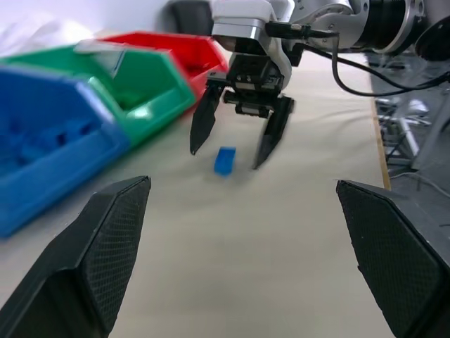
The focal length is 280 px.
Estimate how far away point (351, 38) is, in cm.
27.1
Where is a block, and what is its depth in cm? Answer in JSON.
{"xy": [225, 160], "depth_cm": 24.0}
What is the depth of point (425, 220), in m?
0.066
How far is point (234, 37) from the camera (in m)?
0.216
